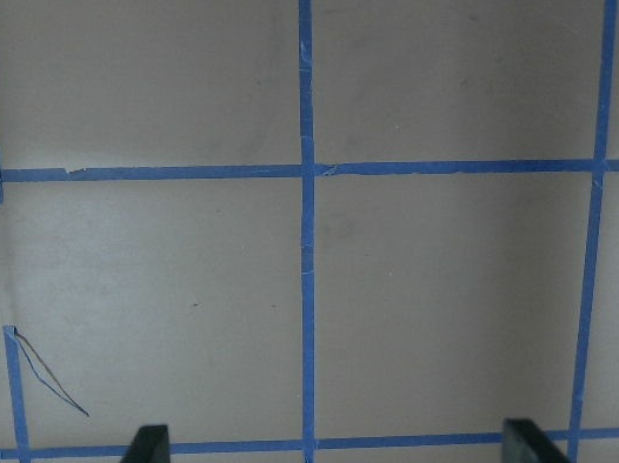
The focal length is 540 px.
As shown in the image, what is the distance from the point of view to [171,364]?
1.508 feet

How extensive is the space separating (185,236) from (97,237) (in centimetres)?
7.1

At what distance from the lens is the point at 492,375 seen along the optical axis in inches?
18.93

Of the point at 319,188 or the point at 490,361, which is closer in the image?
the point at 319,188

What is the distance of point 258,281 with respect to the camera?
452 millimetres

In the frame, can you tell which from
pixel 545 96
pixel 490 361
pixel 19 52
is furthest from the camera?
pixel 490 361

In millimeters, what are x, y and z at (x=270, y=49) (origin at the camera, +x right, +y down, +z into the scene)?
(-30, -140, 419)

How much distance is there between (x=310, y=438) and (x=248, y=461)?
0.06 meters

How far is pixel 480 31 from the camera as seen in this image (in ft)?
1.40

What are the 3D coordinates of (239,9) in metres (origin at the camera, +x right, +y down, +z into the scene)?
(-0.053, -0.168, 0.412)

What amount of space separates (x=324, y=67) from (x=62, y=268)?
26.5 cm

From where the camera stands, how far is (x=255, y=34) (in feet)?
1.37

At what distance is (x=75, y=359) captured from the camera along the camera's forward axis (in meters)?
0.45

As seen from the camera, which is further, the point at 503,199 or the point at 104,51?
the point at 503,199

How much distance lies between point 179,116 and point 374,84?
6.11 inches

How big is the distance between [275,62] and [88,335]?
271 mm

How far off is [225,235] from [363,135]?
13.7 cm

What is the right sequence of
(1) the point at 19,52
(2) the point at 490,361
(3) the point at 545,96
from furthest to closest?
(2) the point at 490,361, (3) the point at 545,96, (1) the point at 19,52

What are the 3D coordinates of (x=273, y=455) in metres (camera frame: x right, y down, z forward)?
(-0.032, 0.199, 0.481)

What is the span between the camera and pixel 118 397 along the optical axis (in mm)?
462

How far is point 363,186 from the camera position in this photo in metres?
0.44

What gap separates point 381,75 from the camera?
42.8 centimetres

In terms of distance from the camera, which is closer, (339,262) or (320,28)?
(320,28)
